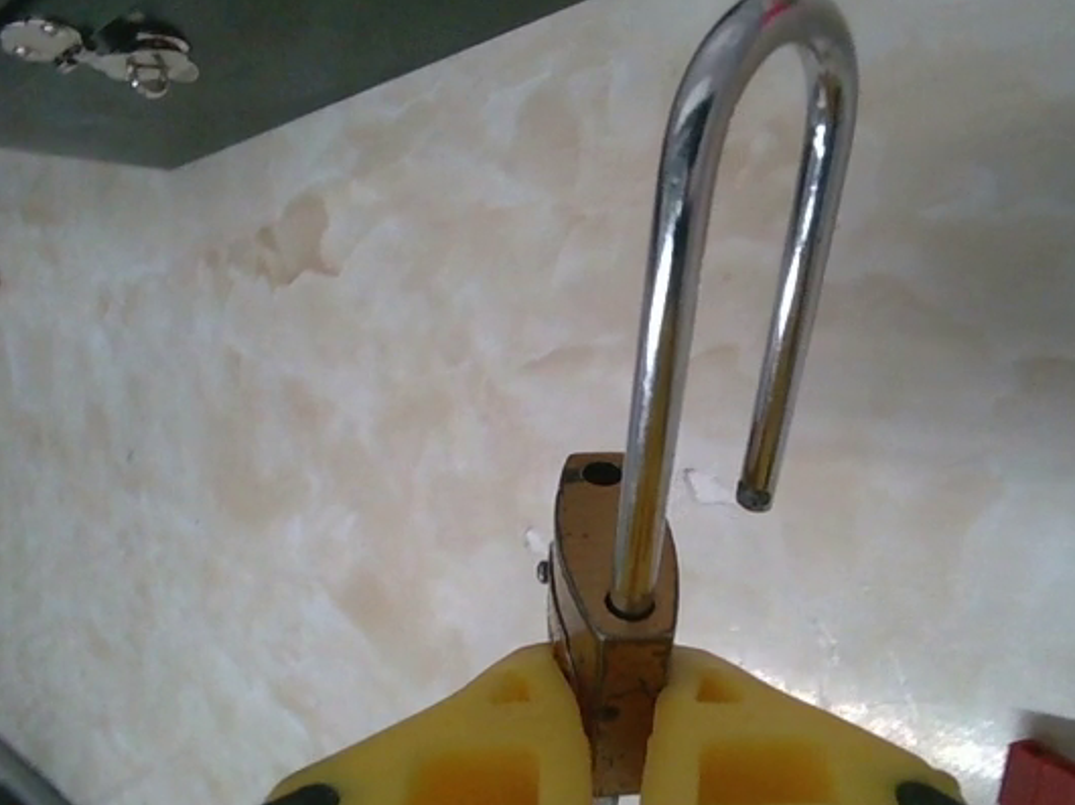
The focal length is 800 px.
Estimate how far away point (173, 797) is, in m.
0.344
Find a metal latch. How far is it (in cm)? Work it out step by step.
Location: (142, 53)
Edges: (21, 20), (197, 74)
Span in the image = √((197 - 21)² + (74 - 20)²) = 184 px
Real span ≈ 3.9 cm
Distance = focal length · real span / span in the image = 800 · 3.9 / 184 = 17.0 cm
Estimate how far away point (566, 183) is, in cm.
18.5
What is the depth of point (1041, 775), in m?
0.128
